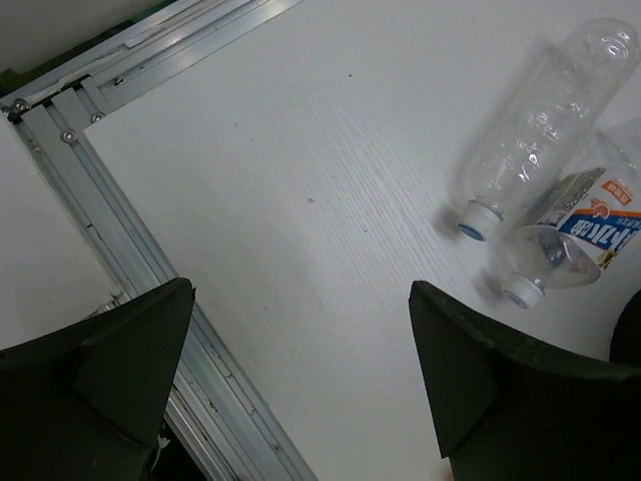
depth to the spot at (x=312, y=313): 35.4 centimeters
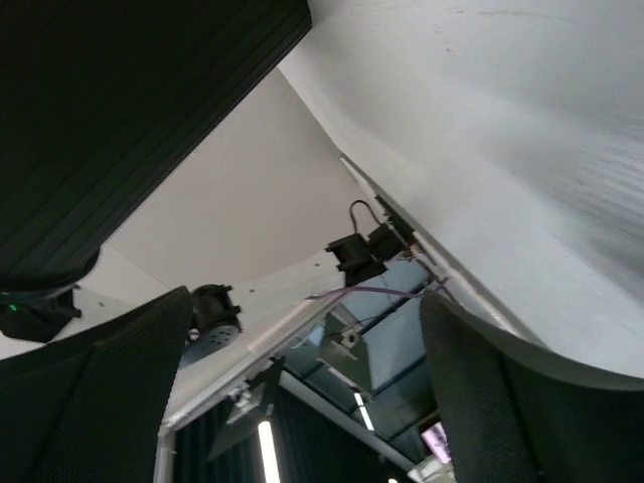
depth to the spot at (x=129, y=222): 89.1 centimeters
